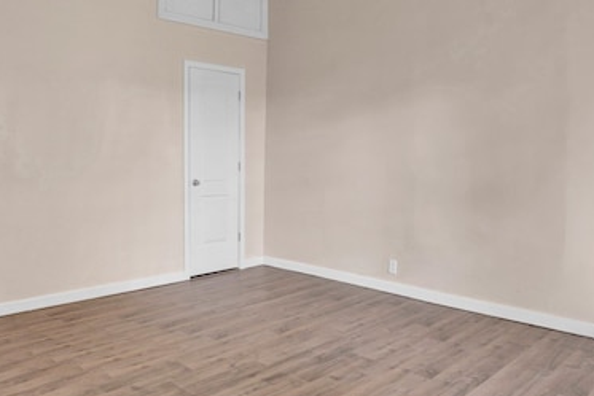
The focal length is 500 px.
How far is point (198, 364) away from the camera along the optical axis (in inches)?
123

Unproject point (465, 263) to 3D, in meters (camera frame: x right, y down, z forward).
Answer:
(1.42, 0.55, 4.35)

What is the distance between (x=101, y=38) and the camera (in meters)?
4.38

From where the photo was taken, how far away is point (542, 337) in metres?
3.75

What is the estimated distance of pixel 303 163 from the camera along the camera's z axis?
18.3ft

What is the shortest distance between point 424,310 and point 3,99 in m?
3.84

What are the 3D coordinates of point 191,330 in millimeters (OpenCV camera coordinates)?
(-783, 974, 3730)

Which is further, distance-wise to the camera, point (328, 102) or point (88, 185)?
point (328, 102)

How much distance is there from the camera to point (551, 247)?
3.89 metres

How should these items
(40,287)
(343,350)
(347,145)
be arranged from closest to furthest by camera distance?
(343,350), (40,287), (347,145)

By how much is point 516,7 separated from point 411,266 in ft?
7.71

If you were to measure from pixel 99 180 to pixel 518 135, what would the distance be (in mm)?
3582

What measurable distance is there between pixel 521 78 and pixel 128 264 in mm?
3783

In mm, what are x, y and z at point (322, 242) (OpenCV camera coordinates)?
(265, 472, 5435)

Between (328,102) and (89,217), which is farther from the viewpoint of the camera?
(328,102)

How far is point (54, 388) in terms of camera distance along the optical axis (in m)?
2.76

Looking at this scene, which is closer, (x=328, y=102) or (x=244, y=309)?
(x=244, y=309)

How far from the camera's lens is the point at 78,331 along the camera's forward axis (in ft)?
11.9

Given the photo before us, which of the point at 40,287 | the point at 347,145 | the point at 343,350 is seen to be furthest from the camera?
the point at 347,145

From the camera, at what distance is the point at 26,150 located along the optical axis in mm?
3998

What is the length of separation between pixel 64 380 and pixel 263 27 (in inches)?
169

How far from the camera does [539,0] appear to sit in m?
3.83

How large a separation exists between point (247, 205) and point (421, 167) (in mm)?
2134
